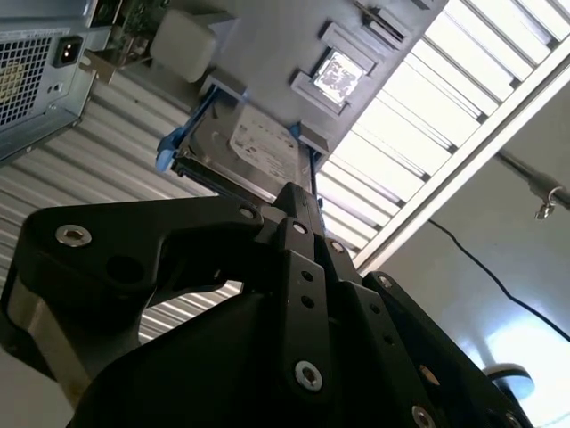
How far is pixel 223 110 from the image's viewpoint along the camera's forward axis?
282 mm

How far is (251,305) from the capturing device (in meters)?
0.083

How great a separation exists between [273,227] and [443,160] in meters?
0.311

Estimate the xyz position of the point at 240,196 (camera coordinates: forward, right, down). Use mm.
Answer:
(224, -28, -11)

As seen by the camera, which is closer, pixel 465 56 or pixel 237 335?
pixel 237 335

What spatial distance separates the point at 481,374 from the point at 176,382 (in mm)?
74

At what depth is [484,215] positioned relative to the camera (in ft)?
2.599

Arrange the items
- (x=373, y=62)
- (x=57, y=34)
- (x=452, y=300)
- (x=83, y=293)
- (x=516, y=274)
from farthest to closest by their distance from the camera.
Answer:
1. (x=452, y=300)
2. (x=516, y=274)
3. (x=373, y=62)
4. (x=57, y=34)
5. (x=83, y=293)

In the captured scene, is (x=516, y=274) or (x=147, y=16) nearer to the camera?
(x=147, y=16)

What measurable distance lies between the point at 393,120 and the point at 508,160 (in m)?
0.342

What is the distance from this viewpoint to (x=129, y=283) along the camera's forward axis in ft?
0.226

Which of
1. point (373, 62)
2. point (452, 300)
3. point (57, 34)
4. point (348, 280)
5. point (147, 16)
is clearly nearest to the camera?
point (348, 280)

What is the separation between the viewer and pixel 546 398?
1.874 meters

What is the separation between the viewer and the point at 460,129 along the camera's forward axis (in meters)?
0.356

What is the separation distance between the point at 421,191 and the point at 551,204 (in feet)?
0.798

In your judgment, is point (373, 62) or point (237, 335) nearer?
point (237, 335)

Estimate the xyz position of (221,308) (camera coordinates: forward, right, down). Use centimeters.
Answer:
(7.9, -1.4, 2.1)

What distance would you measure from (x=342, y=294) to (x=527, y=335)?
186.0 cm

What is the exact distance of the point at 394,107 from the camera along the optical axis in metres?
0.345

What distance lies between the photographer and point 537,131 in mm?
639

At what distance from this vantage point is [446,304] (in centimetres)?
111.9

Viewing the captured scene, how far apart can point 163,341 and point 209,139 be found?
0.185 m

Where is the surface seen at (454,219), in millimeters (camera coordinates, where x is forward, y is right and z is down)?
(784, 381, 14)
